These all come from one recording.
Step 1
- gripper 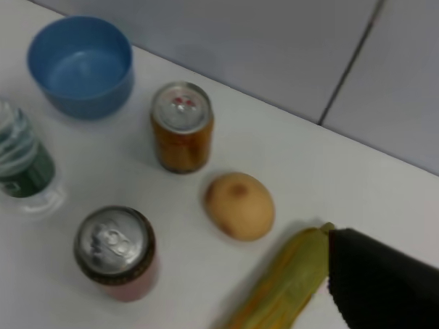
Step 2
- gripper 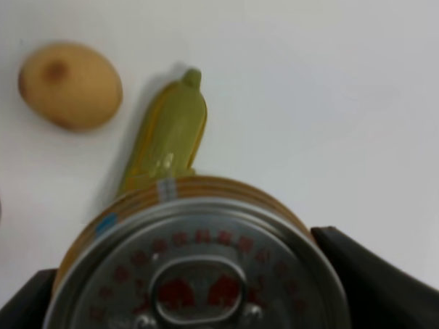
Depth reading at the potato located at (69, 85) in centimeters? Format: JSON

{"answer_cm": 30.8}

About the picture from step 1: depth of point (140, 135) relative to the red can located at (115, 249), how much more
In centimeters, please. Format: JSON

{"answer_cm": 17.2}

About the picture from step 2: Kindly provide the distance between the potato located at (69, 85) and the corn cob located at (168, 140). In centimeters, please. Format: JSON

{"answer_cm": 7.8}

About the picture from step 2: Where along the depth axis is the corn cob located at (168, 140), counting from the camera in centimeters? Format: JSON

{"answer_cm": 31.2}

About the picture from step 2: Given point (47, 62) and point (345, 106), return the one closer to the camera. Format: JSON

{"answer": "point (47, 62)"}

